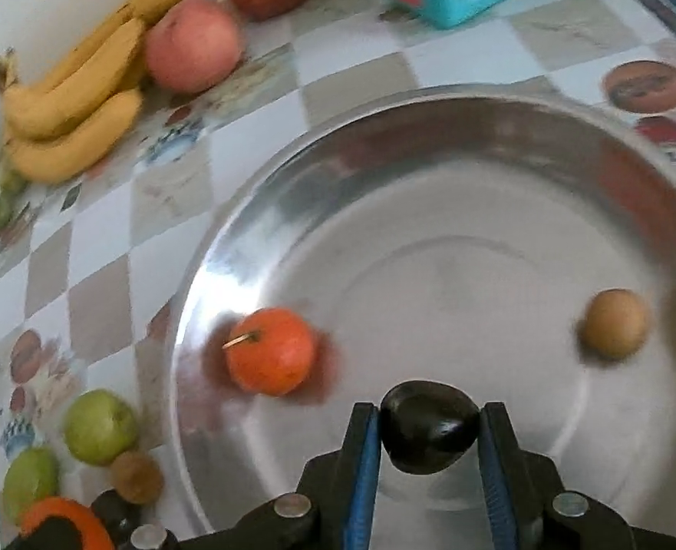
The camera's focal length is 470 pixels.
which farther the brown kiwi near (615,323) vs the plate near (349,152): the plate
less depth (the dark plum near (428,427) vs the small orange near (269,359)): the dark plum
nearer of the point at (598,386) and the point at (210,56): the point at (598,386)
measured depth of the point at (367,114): 20.2 centimeters
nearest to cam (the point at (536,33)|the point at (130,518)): the point at (130,518)
